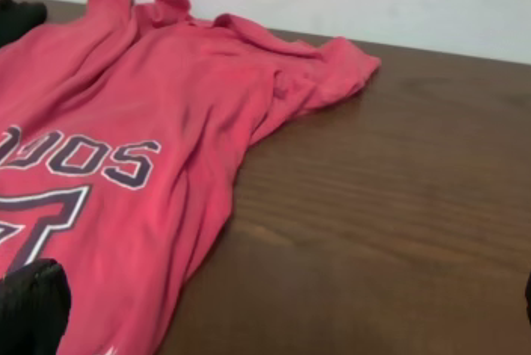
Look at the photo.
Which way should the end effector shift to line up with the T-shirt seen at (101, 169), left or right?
left
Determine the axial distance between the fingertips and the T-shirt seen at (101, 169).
19 cm
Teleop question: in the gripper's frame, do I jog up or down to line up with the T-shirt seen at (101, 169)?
down
